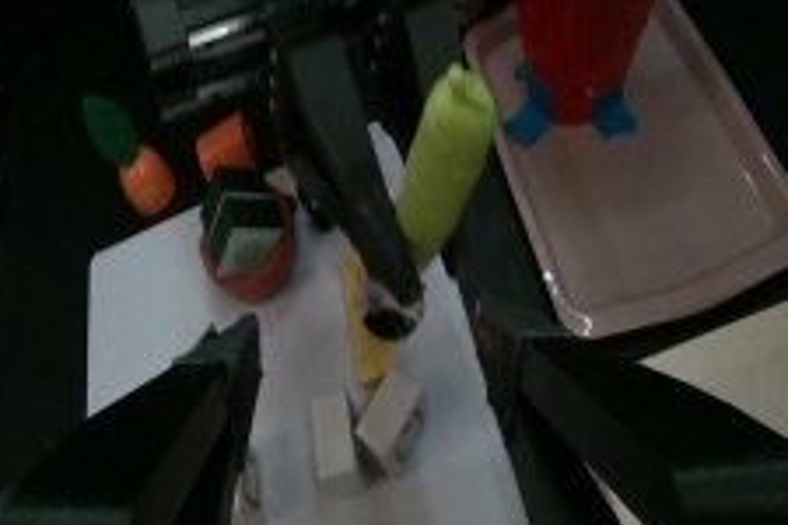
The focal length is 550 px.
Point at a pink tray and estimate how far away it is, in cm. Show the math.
Location: (681, 215)
Edges: (534, 240), (748, 112)
Apparent span = √((748 − 534)² + (240 − 112)²) = 249 px
Physical span ≈ 14.8 cm
Depth = focal length × physical span / apparent span = 550 × 14.8 / 249 = 32.7 cm
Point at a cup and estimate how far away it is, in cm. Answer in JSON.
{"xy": [579, 33], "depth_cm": 31.3}
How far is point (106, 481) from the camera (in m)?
0.077
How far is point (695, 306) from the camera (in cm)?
30.8
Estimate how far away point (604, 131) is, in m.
0.369
